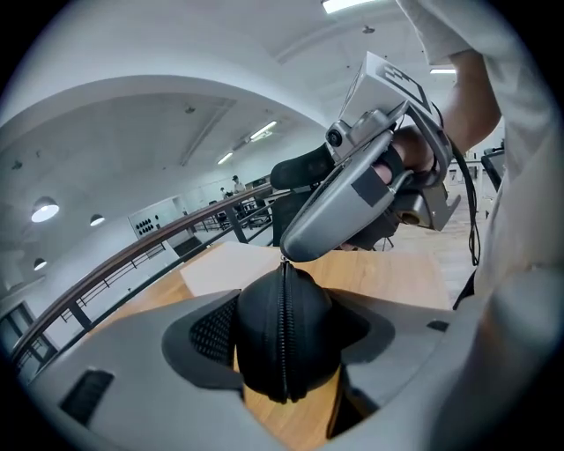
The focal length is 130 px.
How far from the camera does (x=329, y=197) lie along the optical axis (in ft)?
0.235

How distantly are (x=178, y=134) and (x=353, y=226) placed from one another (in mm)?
4761

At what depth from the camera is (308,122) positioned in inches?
102.42

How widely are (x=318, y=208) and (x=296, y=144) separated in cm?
497.3

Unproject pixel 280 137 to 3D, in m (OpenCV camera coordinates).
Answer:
(0.006, -3.133, 4.302)

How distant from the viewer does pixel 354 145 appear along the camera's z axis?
9.9 centimetres

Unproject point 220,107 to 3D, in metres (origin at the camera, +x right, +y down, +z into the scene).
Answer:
(-1.448, -2.838, 2.449)

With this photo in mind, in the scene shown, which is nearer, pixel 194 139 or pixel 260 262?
pixel 260 262

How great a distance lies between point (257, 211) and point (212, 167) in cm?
549.9

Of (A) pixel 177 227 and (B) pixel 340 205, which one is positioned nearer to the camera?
(B) pixel 340 205

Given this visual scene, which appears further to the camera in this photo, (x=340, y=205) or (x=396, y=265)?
(x=396, y=265)

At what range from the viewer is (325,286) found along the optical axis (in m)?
0.278

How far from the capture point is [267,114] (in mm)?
3324

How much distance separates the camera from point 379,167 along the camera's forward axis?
0.069m

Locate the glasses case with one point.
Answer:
[305, 321]

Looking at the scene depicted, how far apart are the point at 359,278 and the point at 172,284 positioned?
69.8 centimetres

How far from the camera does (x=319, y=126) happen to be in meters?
2.939

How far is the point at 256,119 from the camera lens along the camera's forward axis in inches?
136.78
